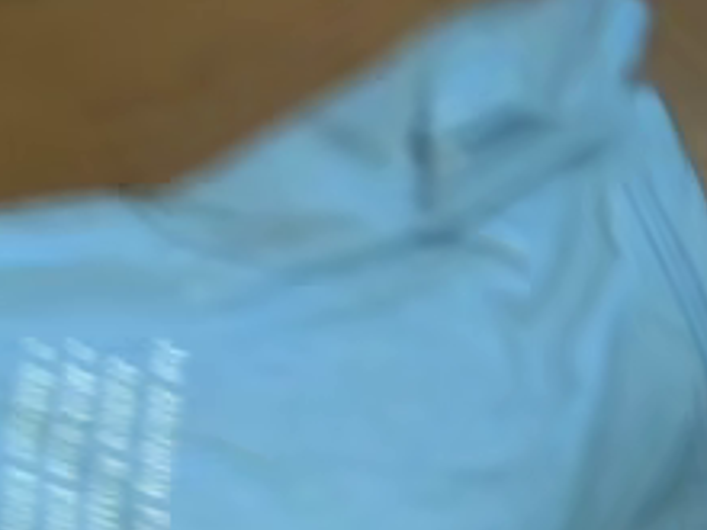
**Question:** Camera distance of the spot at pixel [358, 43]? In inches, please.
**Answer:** 17.0 inches.

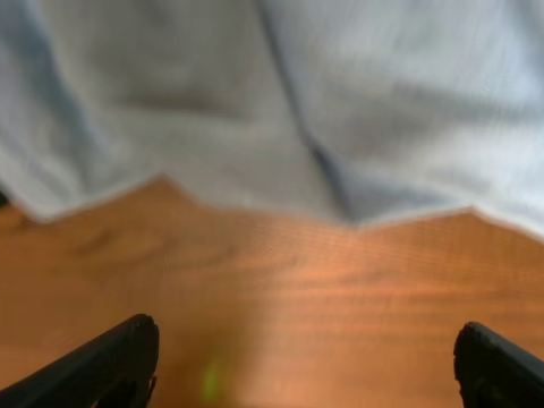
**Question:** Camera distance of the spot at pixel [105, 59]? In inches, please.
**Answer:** 5.2 inches.

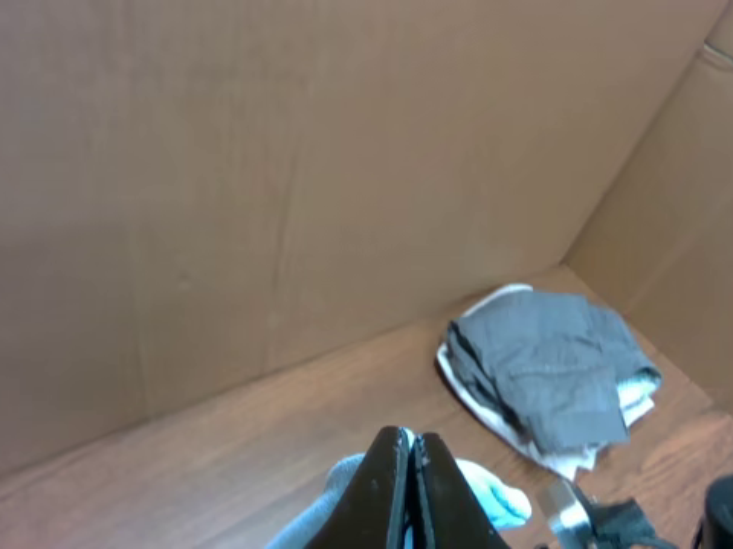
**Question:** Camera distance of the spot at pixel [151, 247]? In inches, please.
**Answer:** 16.7 inches.

